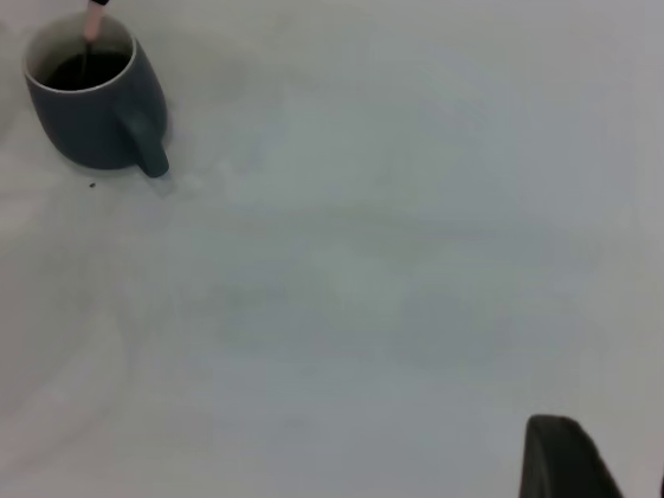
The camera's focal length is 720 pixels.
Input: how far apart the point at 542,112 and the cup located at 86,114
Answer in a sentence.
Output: The estimated distance from the cup located at 86,114 to the point at 542,112 is 0.369 metres.
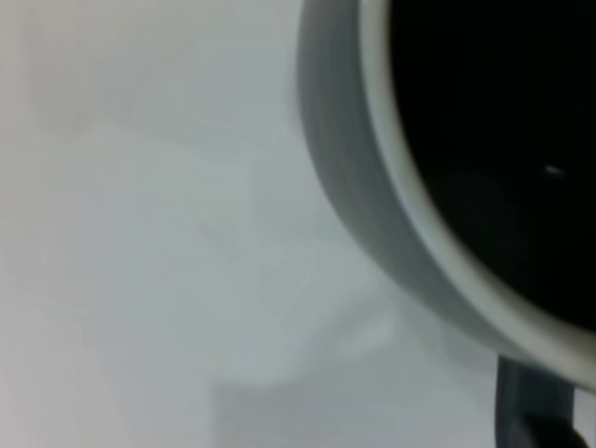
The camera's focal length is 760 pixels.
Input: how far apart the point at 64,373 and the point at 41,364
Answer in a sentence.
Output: The estimated distance from the point at 41,364 to the point at 64,373 is 0.006 metres.
